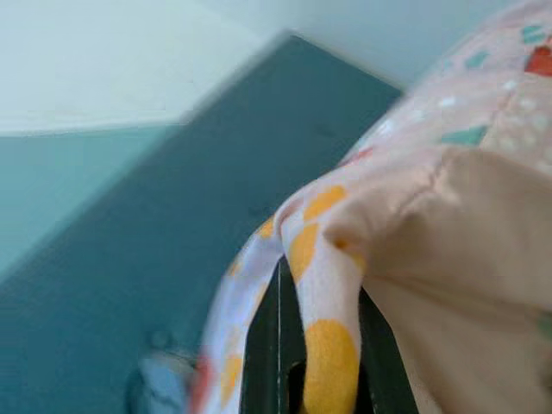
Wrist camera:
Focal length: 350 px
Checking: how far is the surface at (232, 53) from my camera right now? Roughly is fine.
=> about 881 mm
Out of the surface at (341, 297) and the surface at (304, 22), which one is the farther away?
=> the surface at (304, 22)
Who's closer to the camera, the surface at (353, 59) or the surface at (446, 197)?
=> the surface at (446, 197)
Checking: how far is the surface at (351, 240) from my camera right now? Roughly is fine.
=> about 75 mm
